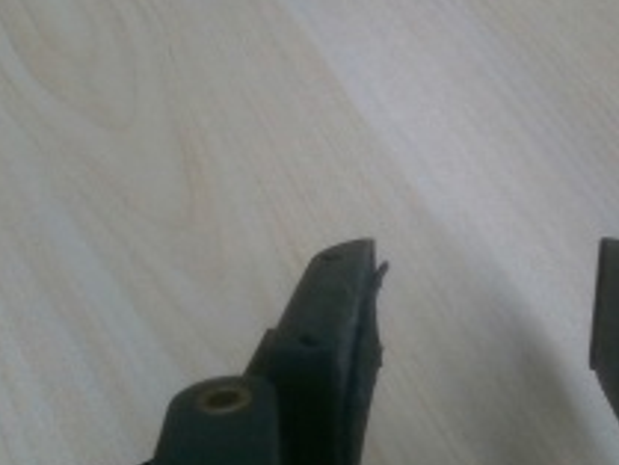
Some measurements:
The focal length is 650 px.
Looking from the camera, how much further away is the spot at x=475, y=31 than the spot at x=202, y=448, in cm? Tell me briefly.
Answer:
The spot at x=475, y=31 is 9.3 cm farther back.
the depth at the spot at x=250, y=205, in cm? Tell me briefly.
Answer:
Looks like 15.0 cm.
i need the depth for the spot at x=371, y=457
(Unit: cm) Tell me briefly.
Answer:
Somewhere near 12.4 cm.
